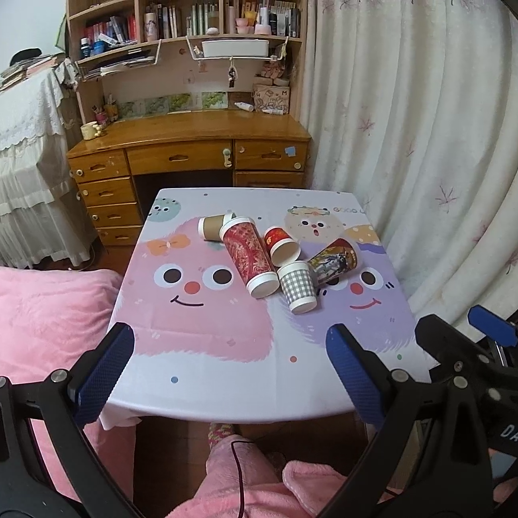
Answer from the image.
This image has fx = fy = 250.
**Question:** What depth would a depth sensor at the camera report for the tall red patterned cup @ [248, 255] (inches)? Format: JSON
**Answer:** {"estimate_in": 20.0}

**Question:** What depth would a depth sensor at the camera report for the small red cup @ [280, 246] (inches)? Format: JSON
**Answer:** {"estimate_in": 21.1}

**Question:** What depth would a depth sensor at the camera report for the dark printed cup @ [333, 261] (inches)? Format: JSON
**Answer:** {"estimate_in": 19.7}

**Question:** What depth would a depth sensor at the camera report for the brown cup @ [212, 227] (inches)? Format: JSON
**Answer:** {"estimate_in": 23.8}

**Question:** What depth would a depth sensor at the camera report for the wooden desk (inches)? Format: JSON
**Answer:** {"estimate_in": 42.3}

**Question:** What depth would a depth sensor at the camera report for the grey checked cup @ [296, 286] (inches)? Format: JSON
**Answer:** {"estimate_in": 18.4}

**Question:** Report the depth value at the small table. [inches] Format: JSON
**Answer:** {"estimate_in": 16.8}

